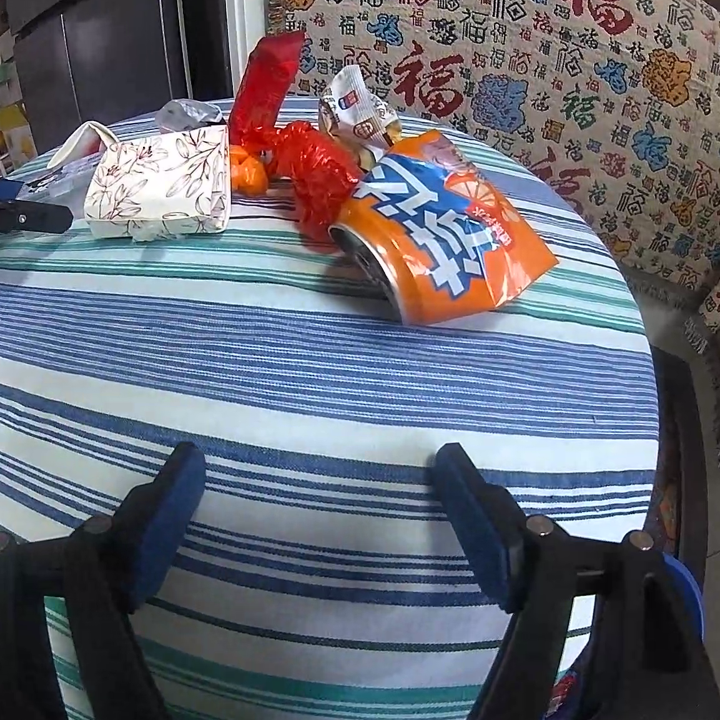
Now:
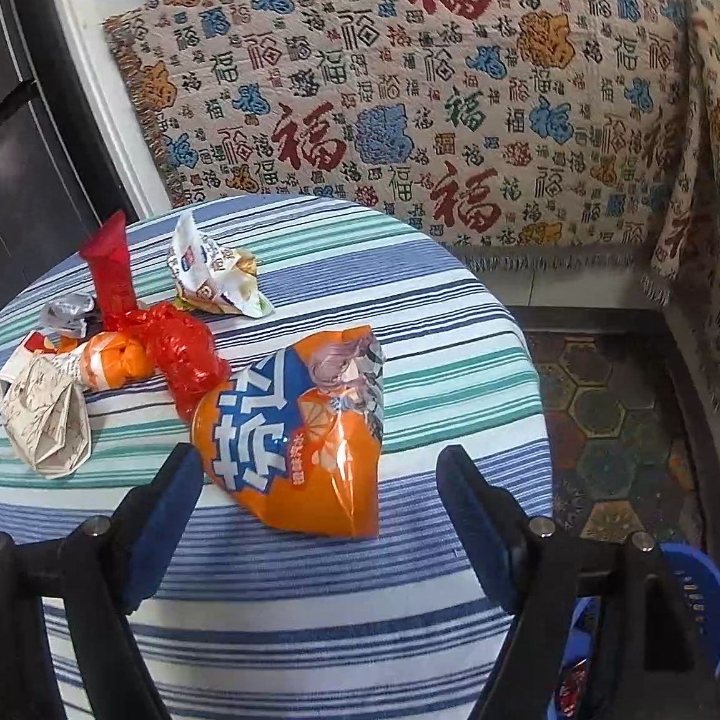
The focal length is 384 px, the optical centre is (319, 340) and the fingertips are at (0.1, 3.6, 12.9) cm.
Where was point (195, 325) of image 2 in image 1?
[341, 147]
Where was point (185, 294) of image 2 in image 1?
[338, 126]
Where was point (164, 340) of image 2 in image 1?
[307, 148]
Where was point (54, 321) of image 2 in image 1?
[172, 122]
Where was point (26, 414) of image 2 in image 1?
[150, 174]
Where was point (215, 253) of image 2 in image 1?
[375, 104]
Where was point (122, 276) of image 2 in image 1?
[278, 89]
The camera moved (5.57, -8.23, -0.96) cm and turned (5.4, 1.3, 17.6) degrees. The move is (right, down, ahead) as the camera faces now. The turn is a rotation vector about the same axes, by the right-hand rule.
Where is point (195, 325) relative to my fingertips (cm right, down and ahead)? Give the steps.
Same point in image 1: (341, 147)
Lens distortion: too large to triangulate
Depth ≈ 23.0 cm
Right of the camera ≈ -7.7 cm
Down from the camera ≈ -1.0 cm
From the fingertips = (right, down, depth) − fingertips = (-7.7, -1.0, 23.0) − (0.1, 3.6, 12.9) = (-7.8, -4.6, 10.1) cm
If I closed now, would that point be between the fingertips? no
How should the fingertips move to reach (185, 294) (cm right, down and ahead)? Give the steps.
Same point in image 1: (338, 126)
Lens distortion: too large to triangulate
Depth ≈ 24.9 cm
Right of the camera ≈ -9.1 cm
Down from the camera ≈ -3.2 cm
From the fingertips = (right, down, depth) − fingertips = (-9.1, -3.2, 24.9) − (0.1, 3.6, 12.9) = (-9.2, -6.8, 12.0) cm
If I closed now, would that point be between the fingertips? no
